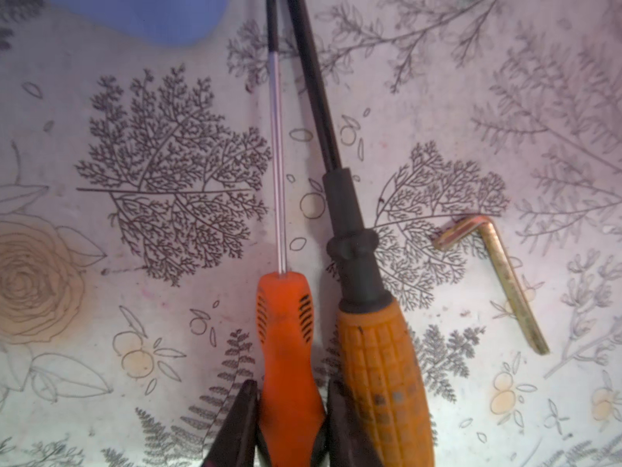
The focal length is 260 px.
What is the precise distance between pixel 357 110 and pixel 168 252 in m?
0.080

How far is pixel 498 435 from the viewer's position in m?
0.125

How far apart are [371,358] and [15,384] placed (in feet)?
0.394

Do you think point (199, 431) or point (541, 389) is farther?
point (541, 389)

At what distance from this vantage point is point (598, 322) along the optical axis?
128mm

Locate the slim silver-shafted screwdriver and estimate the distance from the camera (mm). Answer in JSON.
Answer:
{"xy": [285, 323], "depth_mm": 78}

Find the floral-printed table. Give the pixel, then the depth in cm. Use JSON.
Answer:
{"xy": [52, 121], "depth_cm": 7.4}

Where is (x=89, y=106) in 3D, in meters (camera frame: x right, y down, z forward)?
(-0.068, -0.036, 0.076)

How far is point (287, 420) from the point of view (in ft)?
0.250

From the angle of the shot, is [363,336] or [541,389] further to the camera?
[541,389]

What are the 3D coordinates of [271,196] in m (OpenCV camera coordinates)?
(-0.014, -0.012, 0.091)

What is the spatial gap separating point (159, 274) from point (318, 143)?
69mm

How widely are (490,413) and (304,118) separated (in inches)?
5.70

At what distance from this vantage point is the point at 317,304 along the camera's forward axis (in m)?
0.099

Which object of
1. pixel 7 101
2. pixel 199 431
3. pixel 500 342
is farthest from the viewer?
pixel 500 342

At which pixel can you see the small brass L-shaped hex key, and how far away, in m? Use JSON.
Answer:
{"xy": [509, 283], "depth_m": 0.113}

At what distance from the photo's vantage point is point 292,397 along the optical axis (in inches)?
3.06

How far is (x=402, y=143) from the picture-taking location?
9.9 centimetres

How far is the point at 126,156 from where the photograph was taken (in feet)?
0.262

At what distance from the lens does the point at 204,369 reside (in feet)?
0.302
